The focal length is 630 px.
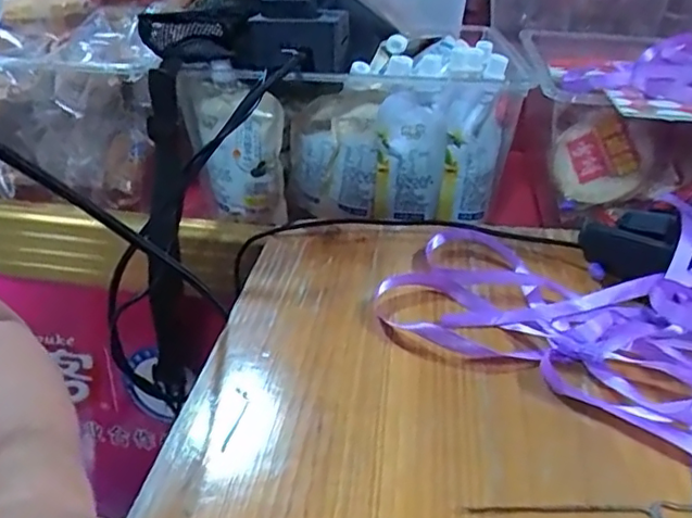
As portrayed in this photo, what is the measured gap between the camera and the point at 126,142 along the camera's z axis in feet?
1.783

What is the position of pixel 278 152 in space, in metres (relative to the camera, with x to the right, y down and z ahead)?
(-0.056, -0.090, 0.531)

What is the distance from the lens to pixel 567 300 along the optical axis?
1.186ft

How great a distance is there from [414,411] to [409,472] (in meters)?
0.037

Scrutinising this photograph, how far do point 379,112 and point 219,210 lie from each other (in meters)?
0.171

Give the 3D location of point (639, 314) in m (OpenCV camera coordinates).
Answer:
(0.163, 0.030, 0.347)

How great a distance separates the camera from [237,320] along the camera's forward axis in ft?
1.233

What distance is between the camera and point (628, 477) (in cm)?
25.8

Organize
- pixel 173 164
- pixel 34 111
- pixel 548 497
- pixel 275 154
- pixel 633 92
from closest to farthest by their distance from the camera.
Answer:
pixel 548 497 < pixel 633 92 < pixel 173 164 < pixel 275 154 < pixel 34 111

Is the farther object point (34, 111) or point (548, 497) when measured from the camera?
point (34, 111)

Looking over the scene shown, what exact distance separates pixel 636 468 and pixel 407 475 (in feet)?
0.310

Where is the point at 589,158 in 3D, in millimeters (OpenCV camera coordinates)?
(198, -82, 500)

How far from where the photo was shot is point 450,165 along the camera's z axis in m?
0.521

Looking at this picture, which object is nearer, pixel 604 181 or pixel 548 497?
pixel 548 497

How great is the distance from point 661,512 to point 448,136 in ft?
1.114

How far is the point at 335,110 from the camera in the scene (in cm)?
51.5

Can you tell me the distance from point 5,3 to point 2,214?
0.297 metres

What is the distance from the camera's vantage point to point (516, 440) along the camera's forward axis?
0.278 m

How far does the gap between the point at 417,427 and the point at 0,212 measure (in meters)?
0.453

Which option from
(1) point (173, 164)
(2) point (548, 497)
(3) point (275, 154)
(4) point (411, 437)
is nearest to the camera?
(2) point (548, 497)

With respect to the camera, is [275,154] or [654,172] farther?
[275,154]

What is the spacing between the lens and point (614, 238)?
0.394 metres

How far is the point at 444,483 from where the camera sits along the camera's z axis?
0.259m
